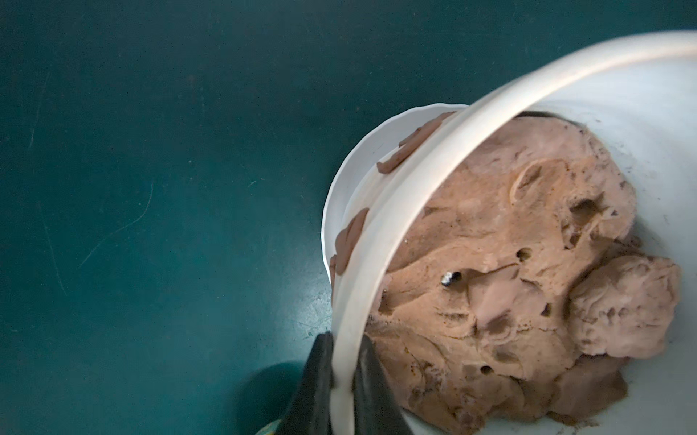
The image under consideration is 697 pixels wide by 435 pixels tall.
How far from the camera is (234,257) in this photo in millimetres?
243

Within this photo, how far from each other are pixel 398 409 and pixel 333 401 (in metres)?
0.02

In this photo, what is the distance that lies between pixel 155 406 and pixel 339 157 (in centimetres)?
31.9

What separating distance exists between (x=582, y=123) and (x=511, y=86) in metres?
0.07

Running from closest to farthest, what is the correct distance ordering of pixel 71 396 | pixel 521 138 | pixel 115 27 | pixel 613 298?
pixel 521 138 < pixel 613 298 < pixel 115 27 < pixel 71 396

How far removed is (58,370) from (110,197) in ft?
0.62

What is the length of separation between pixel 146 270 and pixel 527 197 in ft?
1.04

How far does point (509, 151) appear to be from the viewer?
103 millimetres

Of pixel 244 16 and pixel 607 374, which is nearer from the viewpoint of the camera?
pixel 607 374

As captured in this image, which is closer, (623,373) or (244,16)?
(623,373)

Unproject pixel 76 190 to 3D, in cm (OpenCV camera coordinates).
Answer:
(-25.1, -1.8, 22.7)

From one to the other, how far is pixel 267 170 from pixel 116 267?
0.17 meters

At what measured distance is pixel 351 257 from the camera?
84mm

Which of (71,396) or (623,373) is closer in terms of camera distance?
(623,373)

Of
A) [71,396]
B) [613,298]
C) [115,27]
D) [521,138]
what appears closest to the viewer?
[521,138]

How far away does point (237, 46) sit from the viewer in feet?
0.70

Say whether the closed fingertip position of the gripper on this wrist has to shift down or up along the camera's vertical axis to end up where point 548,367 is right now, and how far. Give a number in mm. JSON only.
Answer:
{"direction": "down", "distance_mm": 36}

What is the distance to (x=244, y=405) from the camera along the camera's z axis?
26.8cm

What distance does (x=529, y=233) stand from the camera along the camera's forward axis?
0.12 m

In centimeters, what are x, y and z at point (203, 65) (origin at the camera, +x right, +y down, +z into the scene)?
(-12.5, -12.1, 21.6)

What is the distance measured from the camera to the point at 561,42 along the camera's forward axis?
224mm

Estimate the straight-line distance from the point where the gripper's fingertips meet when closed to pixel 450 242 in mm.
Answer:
66

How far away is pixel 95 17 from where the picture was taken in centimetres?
20.7

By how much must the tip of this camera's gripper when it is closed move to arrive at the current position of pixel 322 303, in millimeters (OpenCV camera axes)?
(-23, 39, 156)

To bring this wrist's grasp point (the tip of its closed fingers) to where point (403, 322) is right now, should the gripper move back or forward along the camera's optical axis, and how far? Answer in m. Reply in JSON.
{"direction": "forward", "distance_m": 0.028}

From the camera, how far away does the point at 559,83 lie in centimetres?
6.7

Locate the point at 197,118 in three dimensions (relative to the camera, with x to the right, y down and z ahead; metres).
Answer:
(-0.134, -0.079, 0.222)
